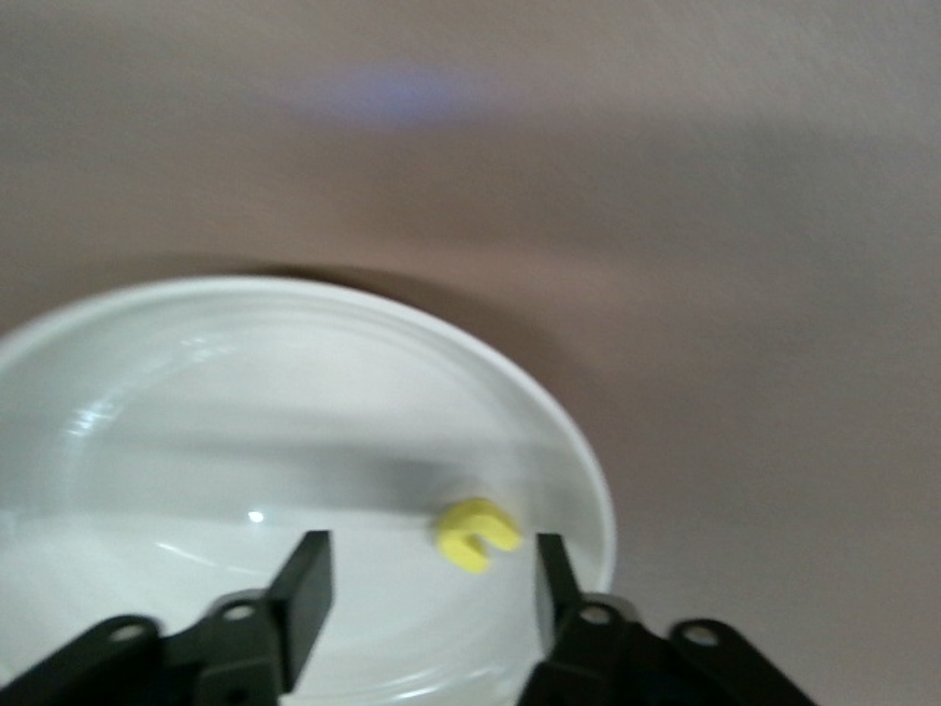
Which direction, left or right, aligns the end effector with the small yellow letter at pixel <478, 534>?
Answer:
right
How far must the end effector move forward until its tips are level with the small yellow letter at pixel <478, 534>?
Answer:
3.2 centimeters
